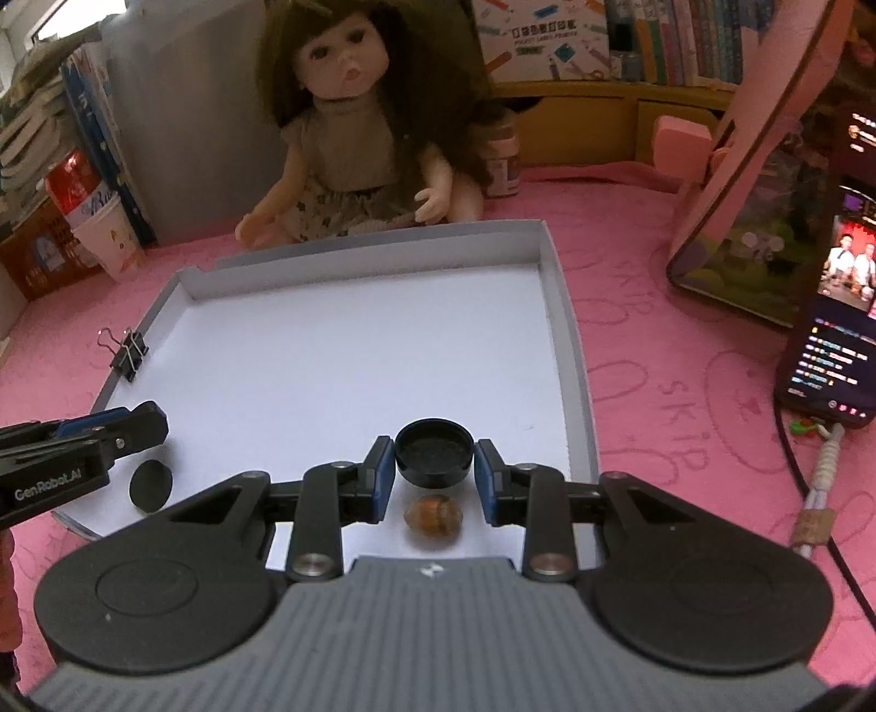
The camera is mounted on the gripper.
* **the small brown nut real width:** 2.4 centimeters
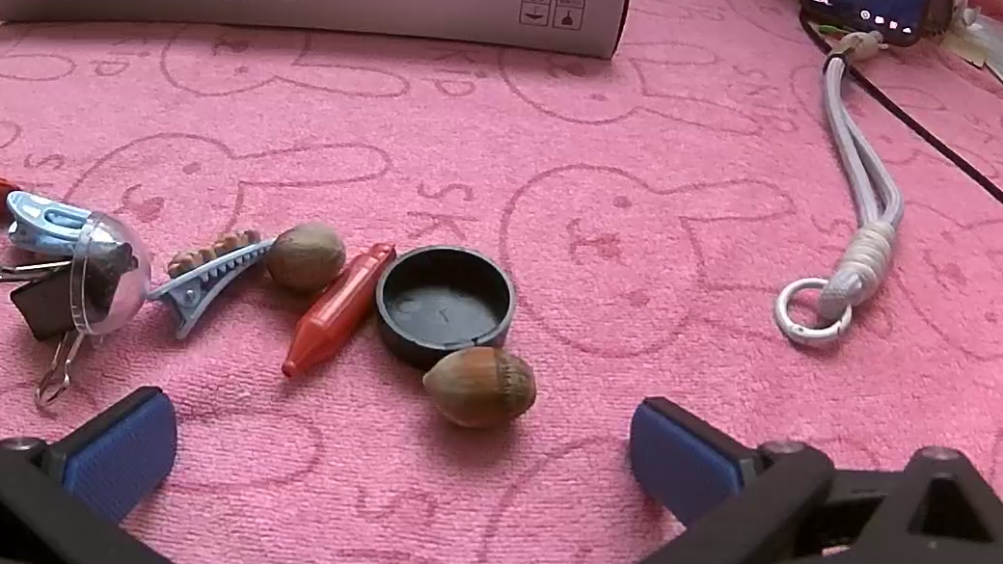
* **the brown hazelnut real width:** 2.2 centimeters
